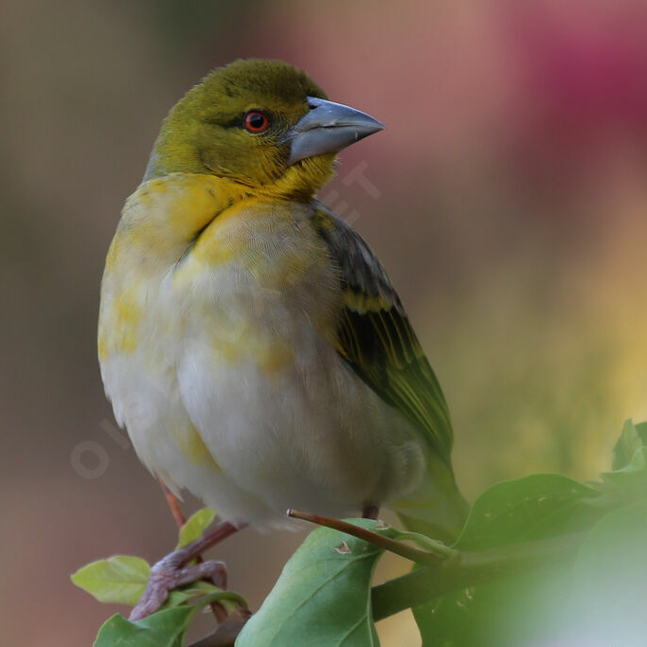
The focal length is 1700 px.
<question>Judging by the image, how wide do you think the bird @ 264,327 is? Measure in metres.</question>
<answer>About 0.056 m</answer>
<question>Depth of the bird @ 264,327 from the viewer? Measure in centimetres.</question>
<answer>About 30.1 cm</answer>
